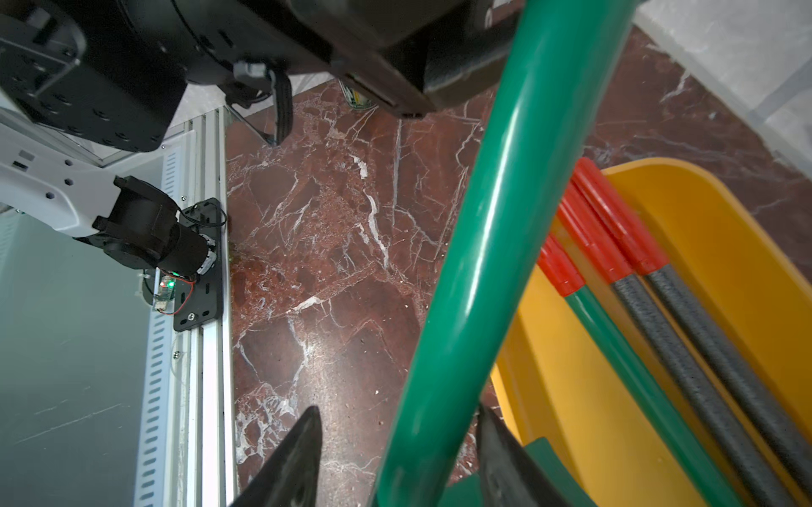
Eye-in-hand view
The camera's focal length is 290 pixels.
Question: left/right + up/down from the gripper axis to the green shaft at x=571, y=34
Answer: Right: 3.5 cm; up: 9.9 cm.

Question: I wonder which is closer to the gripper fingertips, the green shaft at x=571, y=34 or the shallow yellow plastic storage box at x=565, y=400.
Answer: The green shaft.

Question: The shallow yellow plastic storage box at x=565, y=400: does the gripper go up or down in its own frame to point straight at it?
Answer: Down.

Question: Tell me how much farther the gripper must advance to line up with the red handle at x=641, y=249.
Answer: About 16.1 cm.

